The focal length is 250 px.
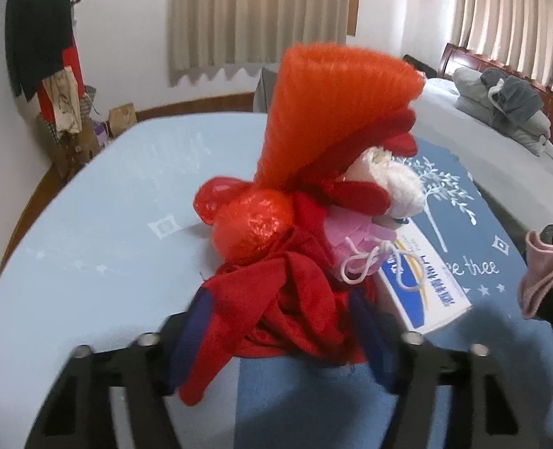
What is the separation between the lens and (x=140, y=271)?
0.159 metres

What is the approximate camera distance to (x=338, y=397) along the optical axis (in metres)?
0.105

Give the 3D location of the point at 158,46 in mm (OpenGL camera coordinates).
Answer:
(-887, 1328, -1336)

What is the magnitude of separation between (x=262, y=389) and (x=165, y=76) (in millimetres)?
2068

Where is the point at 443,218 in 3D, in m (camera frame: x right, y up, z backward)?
(0.176, 0.006, -0.218)

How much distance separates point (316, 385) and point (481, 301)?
153 millimetres

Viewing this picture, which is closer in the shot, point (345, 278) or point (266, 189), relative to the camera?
point (345, 278)

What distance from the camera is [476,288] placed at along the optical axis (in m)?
0.153

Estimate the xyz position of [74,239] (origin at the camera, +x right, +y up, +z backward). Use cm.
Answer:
(-18.9, -1.4, -17.4)

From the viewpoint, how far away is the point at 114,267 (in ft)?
0.521

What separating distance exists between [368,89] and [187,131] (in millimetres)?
307

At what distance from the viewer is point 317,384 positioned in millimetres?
111

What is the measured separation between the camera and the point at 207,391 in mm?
106

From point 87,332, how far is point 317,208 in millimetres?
178

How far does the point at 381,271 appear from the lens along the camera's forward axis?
13.1 centimetres

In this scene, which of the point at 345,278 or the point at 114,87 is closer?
the point at 345,278

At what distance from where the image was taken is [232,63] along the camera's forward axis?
1.619 metres

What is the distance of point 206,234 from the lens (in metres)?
0.190

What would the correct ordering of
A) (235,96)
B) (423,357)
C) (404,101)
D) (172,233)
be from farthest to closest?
(235,96)
(172,233)
(404,101)
(423,357)

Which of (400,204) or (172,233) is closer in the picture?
(400,204)

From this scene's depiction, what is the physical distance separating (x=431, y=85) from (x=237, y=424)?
2.442 m

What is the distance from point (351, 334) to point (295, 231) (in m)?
0.062

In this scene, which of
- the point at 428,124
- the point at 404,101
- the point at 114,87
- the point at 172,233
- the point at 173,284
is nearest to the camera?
the point at 404,101
